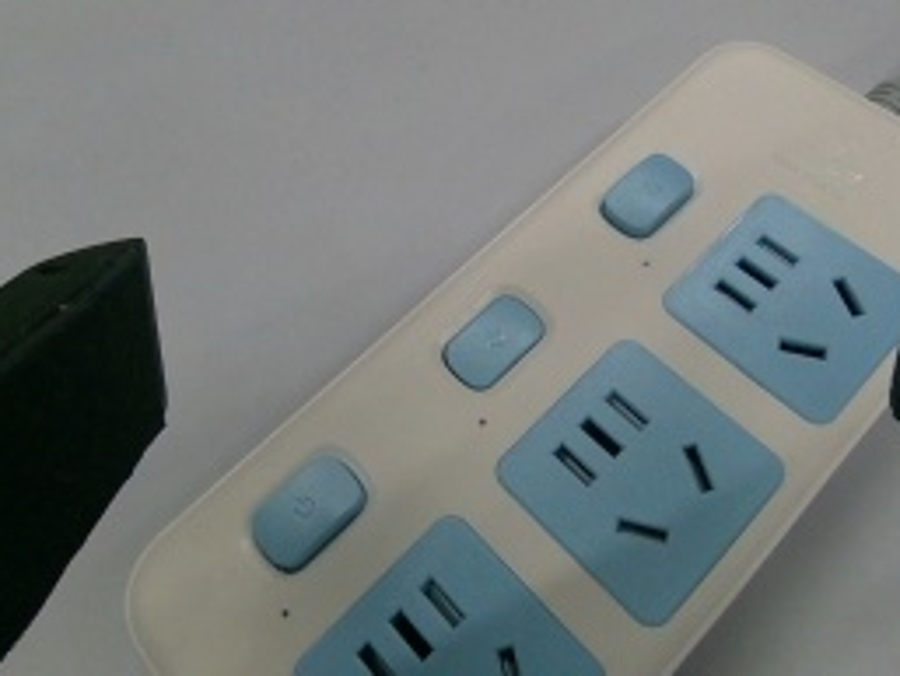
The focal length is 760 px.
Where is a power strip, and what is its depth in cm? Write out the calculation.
Pixel: (516, 509)
Opposite edges: (451, 280), (732, 598)
Size in the image = sqrt((732 - 451)^2 + (598 - 280)^2) = 424 px
Real size ≈ 6.9 cm
Distance = focal length * real size / size in the image = 760 * 6.9 / 424 = 12.4 cm
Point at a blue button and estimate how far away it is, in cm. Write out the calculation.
Pixel: (649, 194)
Opposite edges: (626, 175), (666, 214)
Size in the image = sqrt((666 - 626)^2 + (214 - 175)^2) = 56 px
Real size ≈ 1.1 cm
Distance = focal length * real size / size in the image = 760 * 1.1 / 56 = 14.9 cm
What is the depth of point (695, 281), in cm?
13.6
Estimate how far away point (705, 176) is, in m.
0.147
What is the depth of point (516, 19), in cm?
21.5
